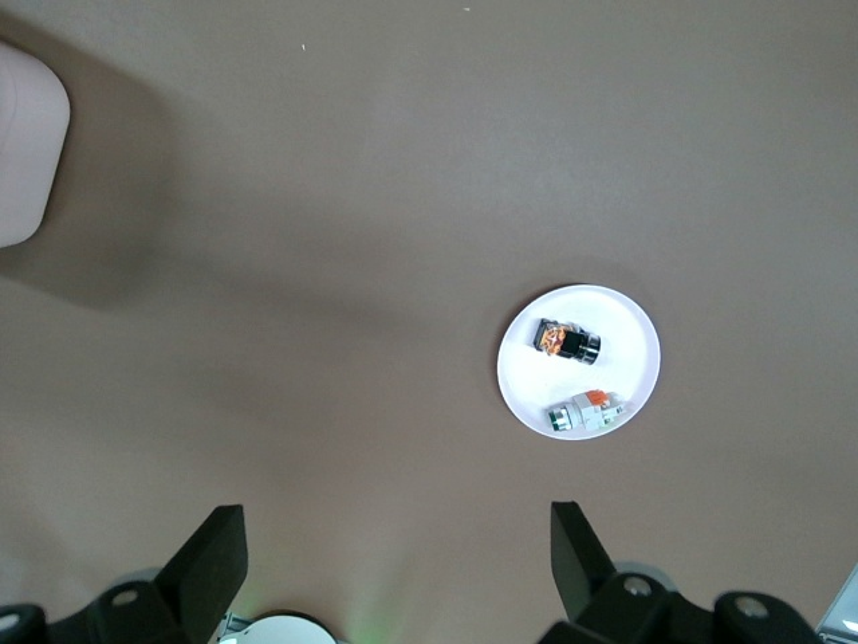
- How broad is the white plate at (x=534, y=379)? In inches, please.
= 7.2
